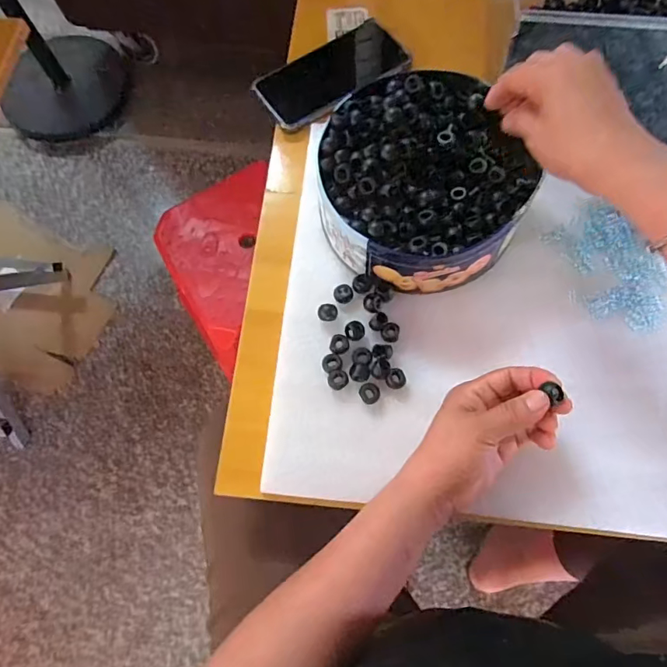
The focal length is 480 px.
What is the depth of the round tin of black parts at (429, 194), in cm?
43.2
